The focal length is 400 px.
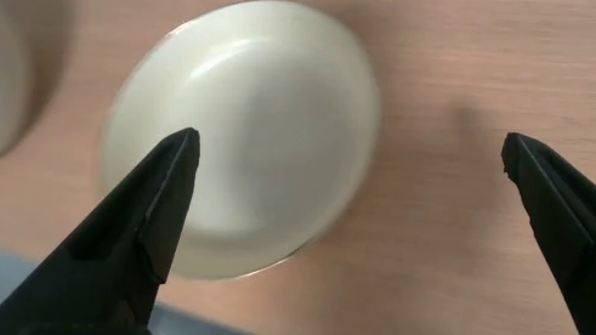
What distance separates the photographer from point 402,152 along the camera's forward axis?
19.5 centimetres

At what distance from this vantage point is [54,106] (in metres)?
0.298

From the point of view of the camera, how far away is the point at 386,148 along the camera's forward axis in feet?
0.652

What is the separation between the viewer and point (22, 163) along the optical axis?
29.4cm

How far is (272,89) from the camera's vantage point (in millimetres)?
226

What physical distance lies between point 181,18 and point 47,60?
11.9 centimetres

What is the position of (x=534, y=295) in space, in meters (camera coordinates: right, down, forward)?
(0.098, 0.053, 0.159)

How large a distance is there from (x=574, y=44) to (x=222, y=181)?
19.3cm

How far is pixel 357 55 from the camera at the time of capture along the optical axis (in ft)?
0.643

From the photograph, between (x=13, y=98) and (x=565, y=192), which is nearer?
(x=565, y=192)

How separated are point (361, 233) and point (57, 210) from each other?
0.201 m

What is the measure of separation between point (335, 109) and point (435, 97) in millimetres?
52

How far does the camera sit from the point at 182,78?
0.240m

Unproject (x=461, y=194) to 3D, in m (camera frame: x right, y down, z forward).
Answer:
(0.077, 0.013, 0.180)

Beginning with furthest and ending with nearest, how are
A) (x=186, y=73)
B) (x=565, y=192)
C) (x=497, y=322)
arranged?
(x=186, y=73), (x=497, y=322), (x=565, y=192)

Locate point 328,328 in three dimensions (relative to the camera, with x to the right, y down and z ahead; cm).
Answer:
(1.5, 7.5, 18.7)

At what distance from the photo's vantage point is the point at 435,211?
0.183 meters

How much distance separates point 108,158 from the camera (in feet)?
0.716

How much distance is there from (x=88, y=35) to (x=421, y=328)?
0.996 feet

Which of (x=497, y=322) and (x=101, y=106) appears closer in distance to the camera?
(x=497, y=322)

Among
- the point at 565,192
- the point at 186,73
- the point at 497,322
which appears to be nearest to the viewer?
the point at 565,192

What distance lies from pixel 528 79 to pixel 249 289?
0.568 feet
